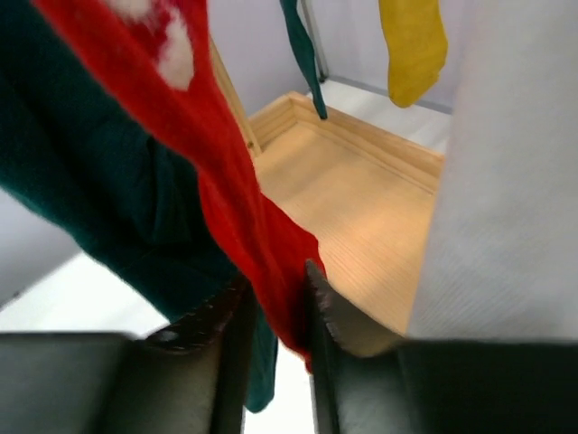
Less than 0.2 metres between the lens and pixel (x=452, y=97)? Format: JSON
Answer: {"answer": false}
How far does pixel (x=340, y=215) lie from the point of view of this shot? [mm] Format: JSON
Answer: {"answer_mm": 414}
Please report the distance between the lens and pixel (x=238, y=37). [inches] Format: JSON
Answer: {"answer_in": 23.4}
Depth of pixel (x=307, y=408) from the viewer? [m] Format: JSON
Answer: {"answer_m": 0.287}
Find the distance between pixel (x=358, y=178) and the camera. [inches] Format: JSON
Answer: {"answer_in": 17.5}
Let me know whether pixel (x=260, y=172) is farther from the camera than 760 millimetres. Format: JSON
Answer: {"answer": false}
